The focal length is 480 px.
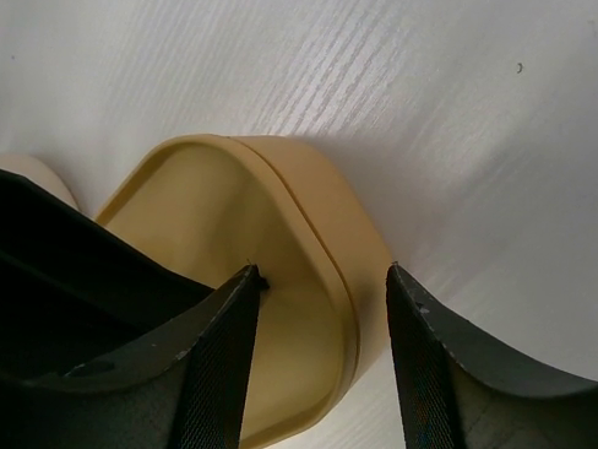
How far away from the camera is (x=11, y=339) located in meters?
0.11

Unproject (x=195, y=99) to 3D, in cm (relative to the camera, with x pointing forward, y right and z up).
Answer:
(21.4, -4.5, 5.5)

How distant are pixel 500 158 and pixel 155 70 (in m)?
0.16

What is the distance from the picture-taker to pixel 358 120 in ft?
0.57

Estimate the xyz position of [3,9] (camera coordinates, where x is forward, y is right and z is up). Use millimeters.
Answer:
(282, -170, 124)

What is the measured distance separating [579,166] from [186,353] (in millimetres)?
121

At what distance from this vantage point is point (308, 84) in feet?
0.59

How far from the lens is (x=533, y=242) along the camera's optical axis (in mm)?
147

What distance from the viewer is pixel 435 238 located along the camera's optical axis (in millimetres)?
165

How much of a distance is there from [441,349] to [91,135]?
0.23 meters

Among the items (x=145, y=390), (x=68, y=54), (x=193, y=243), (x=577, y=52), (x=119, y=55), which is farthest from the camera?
(x=68, y=54)

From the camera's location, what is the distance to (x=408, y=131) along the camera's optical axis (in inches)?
6.41

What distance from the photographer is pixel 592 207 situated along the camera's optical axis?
136 millimetres

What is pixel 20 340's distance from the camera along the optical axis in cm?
10.9

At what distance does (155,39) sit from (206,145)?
9.6 cm

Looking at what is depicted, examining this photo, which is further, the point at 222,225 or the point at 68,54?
the point at 68,54

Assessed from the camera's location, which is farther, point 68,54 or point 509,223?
point 68,54

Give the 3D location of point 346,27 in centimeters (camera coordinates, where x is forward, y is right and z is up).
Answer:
(16.8, 1.7, 7.0)

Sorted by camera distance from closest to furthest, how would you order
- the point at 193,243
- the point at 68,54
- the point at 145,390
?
1. the point at 145,390
2. the point at 193,243
3. the point at 68,54

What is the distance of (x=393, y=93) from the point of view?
0.536 feet

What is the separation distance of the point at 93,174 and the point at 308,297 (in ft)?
0.57

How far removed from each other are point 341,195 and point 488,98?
2.22 inches

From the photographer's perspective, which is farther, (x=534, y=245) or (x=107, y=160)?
(x=107, y=160)
